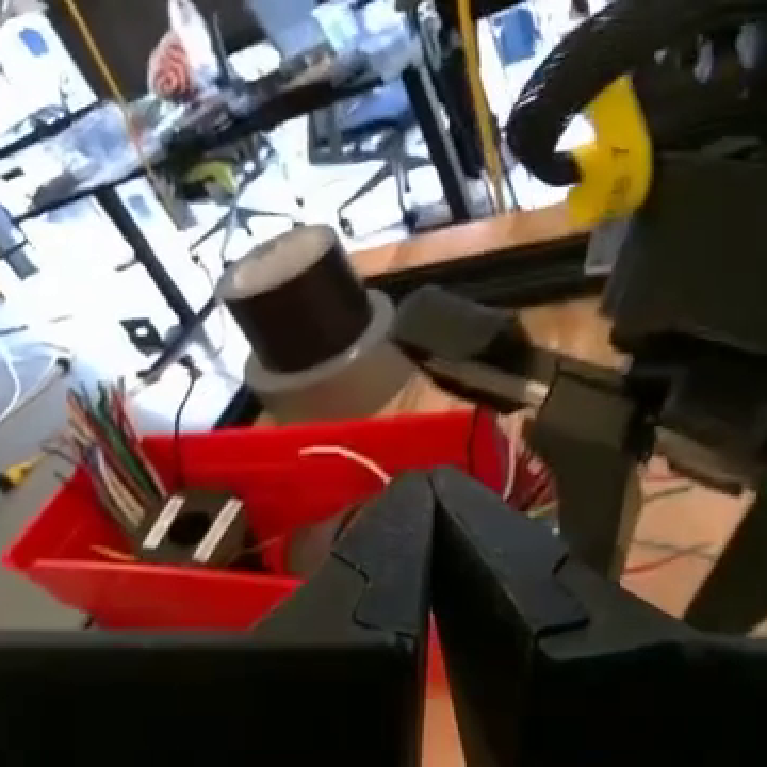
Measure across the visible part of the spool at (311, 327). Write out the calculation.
Actual size ≈ 11.9 cm
Edge pixels: (253, 347), (391, 302)
Size in pixels = √((391 - 253)² + (347 - 302)²) = 145 px
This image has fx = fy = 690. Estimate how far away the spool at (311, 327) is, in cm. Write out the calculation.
Distance from the camera = focal length · actual size / size in pixels = 690 · 11.9 / 145 = 56.6 cm
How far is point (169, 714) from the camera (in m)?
0.04
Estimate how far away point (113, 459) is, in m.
0.44
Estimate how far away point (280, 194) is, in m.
3.26
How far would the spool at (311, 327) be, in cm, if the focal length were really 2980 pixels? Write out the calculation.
Distance from the camera = focal length · actual size / size in pixels = 2980 · 11.9 / 145 = 244.6 cm
